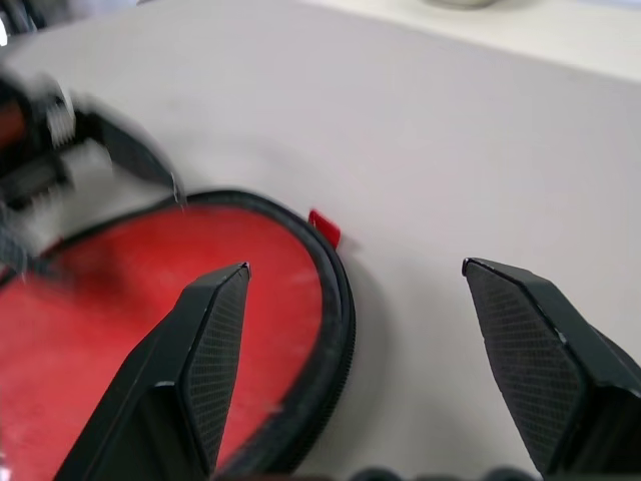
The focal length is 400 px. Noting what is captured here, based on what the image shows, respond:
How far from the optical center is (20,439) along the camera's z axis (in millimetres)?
163

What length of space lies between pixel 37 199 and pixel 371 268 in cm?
17.9

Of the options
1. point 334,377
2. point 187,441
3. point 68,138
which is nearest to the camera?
point 187,441

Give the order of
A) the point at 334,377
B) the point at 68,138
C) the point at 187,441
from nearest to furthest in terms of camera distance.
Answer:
the point at 187,441 < the point at 334,377 < the point at 68,138

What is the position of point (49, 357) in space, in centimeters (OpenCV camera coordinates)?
(-12.7, 5.6, 18.8)

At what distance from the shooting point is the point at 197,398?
0.064 metres

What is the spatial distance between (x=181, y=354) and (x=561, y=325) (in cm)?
6.5

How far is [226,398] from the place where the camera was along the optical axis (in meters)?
0.079

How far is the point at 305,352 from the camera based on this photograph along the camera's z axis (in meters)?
0.157

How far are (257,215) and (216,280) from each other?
0.448 feet

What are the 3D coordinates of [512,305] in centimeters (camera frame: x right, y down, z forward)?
(4.1, 1.3, 8.0)

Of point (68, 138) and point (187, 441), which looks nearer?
point (187, 441)

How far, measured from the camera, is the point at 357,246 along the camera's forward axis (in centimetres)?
22.9

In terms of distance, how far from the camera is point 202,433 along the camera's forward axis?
0.066m

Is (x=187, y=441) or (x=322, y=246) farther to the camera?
(x=322, y=246)

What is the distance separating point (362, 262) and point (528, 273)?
0.138 metres

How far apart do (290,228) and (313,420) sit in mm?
99

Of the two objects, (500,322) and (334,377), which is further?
(334,377)

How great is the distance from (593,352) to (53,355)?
215 mm

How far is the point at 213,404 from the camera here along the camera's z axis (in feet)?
0.232

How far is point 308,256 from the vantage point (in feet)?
0.634

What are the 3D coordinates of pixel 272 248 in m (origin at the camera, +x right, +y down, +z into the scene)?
(-0.020, 0.004, 0.202)

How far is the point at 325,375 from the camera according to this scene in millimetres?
149
